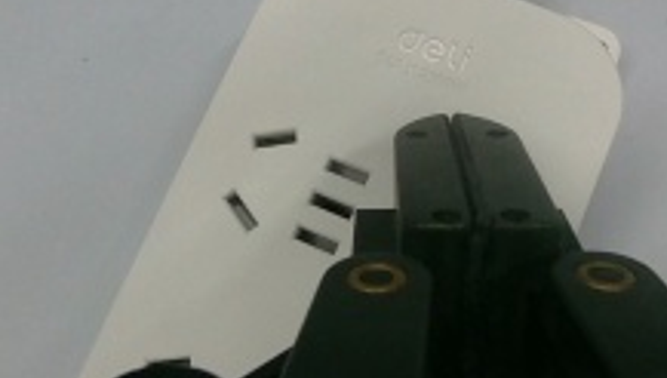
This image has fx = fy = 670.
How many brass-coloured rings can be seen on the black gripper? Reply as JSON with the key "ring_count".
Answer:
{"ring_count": 2}
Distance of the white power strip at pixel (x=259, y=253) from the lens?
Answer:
about 12.0 centimeters
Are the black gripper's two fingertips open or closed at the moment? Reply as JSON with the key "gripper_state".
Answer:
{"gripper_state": "closed"}
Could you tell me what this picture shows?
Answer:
A black robotic gripper is held over a white power strip with dark socket slots, which rests on a plain pale grey-blue surface.
